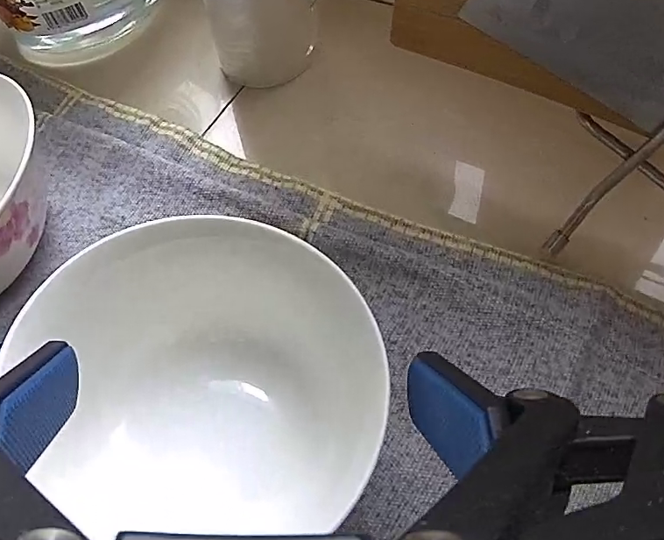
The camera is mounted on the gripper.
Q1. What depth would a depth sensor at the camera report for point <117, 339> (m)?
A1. Point <117, 339> appears at a camera distance of 0.199 m.

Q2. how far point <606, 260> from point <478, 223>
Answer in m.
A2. Point <606, 260> and point <478, 223> sit about 0.052 m from each other.

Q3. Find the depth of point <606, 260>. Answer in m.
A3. Point <606, 260> is at a depth of 0.231 m.

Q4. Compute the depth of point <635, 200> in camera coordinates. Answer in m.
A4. The z-distance from the camera to point <635, 200> is 0.244 m.

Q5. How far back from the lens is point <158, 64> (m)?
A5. In camera coordinates, point <158, 64> has a depth of 0.309 m.

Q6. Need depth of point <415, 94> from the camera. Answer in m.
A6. In camera coordinates, point <415, 94> has a depth of 0.285 m.

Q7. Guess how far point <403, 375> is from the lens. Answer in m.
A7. The camera is separated from point <403, 375> by 0.215 m.

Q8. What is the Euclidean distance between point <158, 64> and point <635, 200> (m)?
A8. The distance separating point <158, 64> and point <635, 200> is roughly 0.233 m.

